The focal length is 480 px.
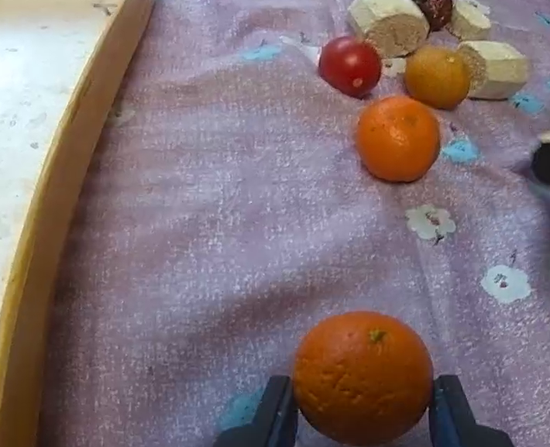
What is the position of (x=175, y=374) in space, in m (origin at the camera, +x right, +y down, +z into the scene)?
(-0.031, 0.044, 0.136)

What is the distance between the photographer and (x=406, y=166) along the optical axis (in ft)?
0.59

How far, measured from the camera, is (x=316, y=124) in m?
0.21

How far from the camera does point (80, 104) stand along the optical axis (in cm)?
14.9

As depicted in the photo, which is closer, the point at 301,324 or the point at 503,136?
the point at 301,324

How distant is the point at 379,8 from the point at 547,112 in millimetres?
118

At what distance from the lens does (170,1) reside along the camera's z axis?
0.849ft

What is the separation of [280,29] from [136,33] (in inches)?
3.08

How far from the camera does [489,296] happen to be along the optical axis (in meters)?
0.17

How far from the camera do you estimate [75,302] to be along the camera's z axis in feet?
0.48

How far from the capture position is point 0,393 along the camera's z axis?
9.0cm

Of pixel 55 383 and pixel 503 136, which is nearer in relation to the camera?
pixel 55 383

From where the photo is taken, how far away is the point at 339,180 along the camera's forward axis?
19.0 cm

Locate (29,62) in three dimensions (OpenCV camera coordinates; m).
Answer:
(-0.129, -0.083, 0.212)

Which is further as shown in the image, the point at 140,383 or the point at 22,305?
the point at 140,383

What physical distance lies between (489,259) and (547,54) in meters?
0.22

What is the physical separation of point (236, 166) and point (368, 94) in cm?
8.0

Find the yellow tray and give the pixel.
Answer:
(5,275)
